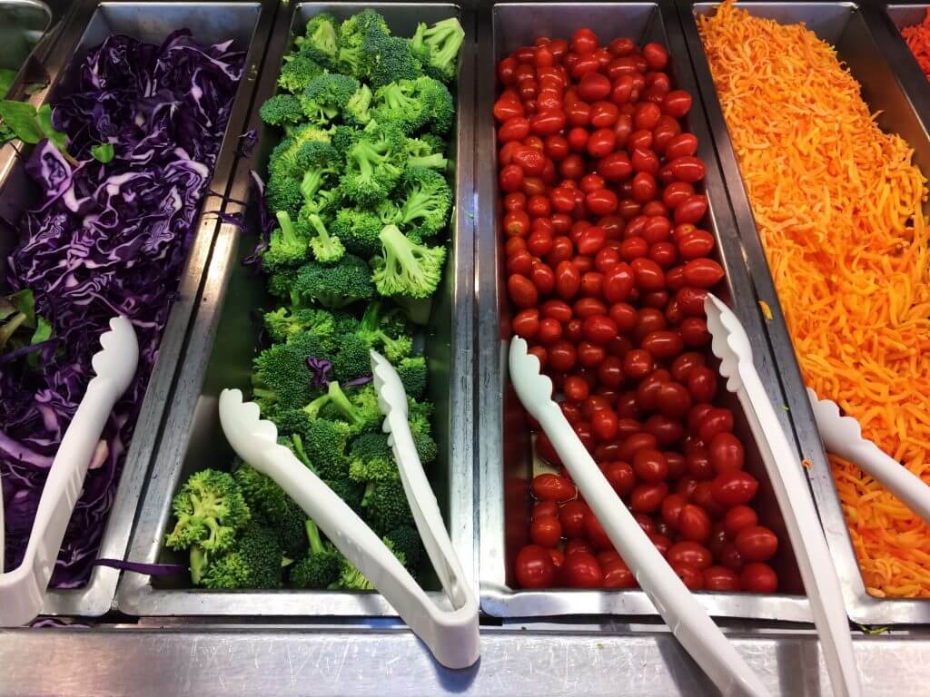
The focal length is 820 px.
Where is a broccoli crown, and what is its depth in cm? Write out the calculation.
Pixel: (208, 512)
Endpoints: (181, 549), (232, 475)
Apparent size = √((232 - 181)² + (549 - 475)²) = 90 px
Actual size ≈ 6.0 cm
Distance from the camera = focal length × actual size / apparent size = 820 × 6.0 / 90 = 54.7 cm
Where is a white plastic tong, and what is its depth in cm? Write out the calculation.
Pixel: (356, 533)
Endpoints: (236, 390), (479, 652)
Apparent size = √((479 - 236)² + (652 - 390)²) = 357 px
Actual size ≈ 20.1 cm
Distance from the camera = focal length × actual size / apparent size = 820 × 20.1 / 357 = 46.2 cm
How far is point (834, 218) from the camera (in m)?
0.715
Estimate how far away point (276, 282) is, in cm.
69.8
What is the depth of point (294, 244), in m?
0.690
